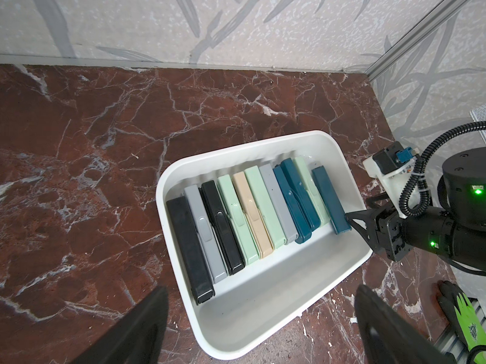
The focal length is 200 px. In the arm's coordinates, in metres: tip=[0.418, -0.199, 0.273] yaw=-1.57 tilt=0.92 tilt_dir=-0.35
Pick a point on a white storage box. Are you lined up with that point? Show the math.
White storage box: at (261, 297)
Spot straight below the gripper: (195, 276)
Offset right in the picture ≈ 0.111 m
Offset up in the picture ≈ -0.033 m
Picture right, in the arm's axes = (cos(yaw), sin(yaw)) = (cos(-1.57), sin(-1.57)) = (0.001, -1.000)
Picture up, in the arm's axes = (-sin(yaw), cos(yaw)) = (1.000, 0.001)
Move = offset right × picture right + offset up × picture up = 0.111 × (0.001, -1.000) + (-0.033) × (1.000, 0.001) = (-0.033, -0.111) m
Target = tip + move = (0.418, -0.199) + (-0.033, -0.111) = (0.385, -0.310) m
Length of the move = √((-0.033)² + (-0.111)²) = 0.116 m
Lined up (within 0.02 m)? 0.116 ≥ 0.02, so no
